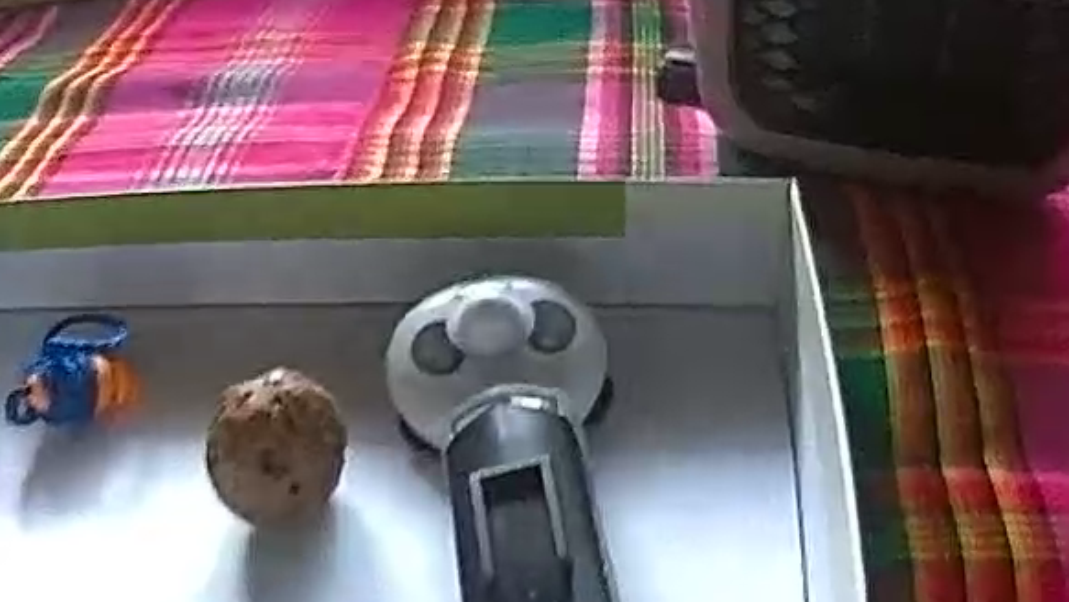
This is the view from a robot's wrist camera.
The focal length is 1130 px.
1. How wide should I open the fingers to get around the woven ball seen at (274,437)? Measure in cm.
2.6 centimetres
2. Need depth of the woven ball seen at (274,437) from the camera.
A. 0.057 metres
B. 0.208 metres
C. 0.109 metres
B
